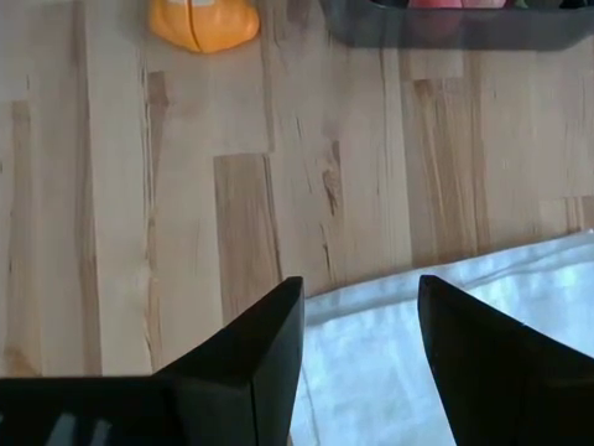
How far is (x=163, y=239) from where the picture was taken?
28.5 centimetres

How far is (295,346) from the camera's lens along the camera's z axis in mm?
90

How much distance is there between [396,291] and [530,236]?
9.8 centimetres

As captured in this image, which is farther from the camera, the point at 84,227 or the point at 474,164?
the point at 84,227

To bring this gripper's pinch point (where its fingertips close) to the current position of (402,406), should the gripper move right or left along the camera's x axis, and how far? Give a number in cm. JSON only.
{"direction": "right", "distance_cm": 4.9}

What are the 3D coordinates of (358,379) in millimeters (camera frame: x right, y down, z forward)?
(39, 100, 252)

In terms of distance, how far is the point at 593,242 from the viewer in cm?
23.7

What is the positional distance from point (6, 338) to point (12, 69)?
0.623 ft

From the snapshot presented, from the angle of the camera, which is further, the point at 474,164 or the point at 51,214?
the point at 51,214

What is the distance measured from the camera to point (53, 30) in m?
0.299

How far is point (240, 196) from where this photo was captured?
280mm

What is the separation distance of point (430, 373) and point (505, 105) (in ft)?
0.607

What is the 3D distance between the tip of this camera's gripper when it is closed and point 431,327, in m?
0.021

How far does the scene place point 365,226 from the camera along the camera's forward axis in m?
0.269

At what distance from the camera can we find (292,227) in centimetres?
27.5

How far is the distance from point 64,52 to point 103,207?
4.51 inches

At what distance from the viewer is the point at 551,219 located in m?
0.255

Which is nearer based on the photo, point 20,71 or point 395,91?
point 395,91

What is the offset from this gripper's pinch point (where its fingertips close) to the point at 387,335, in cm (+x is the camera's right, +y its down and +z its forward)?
(3.9, 5.2, 14.4)

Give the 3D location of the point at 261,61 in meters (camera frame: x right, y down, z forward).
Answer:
(-0.024, -0.112, 0.282)

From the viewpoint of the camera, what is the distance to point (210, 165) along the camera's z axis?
283mm

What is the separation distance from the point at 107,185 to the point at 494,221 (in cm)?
26.7

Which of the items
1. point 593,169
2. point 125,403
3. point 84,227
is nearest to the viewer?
point 125,403

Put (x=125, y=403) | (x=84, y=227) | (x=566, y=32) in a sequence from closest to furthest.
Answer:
(x=125, y=403)
(x=566, y=32)
(x=84, y=227)

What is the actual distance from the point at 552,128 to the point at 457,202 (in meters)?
0.082

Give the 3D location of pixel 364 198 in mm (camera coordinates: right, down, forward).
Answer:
(46, -16, 270)

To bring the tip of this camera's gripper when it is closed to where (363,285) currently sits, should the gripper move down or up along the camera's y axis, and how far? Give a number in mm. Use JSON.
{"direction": "down", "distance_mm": 22}
